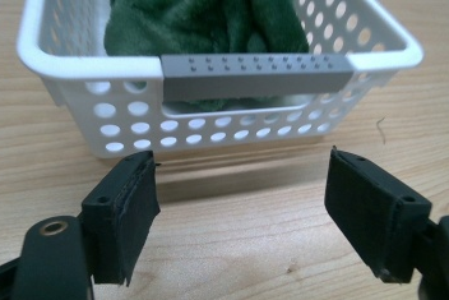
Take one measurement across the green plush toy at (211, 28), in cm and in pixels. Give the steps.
Physical span ≈ 12.1 cm
Edges: (106, 28), (301, 28)
Apparent span = 301 − 106 = 195 px
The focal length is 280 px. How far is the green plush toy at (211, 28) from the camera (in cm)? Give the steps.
Distance from the camera = focal length × physical span ÷ apparent span = 280 × 12.1 ÷ 195 = 17.4 cm
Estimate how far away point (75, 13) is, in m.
0.17
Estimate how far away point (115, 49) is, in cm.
17.7
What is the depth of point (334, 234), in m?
0.15
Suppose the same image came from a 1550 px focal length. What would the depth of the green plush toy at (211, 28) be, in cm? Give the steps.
Distance from the camera = focal length × physical span ÷ apparent span = 1550 × 12.1 ÷ 195 = 96.2 cm
